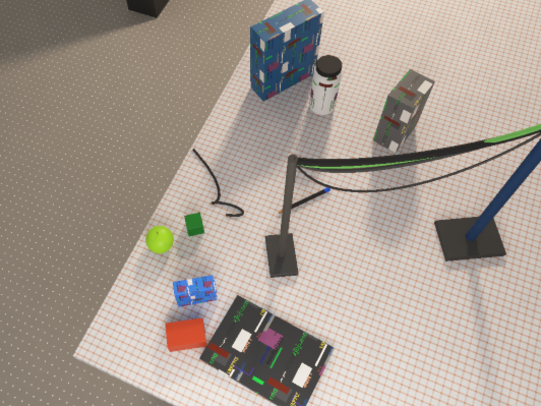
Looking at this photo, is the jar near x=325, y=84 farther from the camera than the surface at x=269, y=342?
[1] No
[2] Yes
[2]
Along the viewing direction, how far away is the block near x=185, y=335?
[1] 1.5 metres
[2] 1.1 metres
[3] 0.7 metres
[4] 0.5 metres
[2]
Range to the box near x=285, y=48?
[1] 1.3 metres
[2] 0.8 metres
[1]
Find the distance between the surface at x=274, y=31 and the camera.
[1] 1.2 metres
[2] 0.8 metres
[1]
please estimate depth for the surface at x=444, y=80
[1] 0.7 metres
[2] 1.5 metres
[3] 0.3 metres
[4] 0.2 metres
[2]
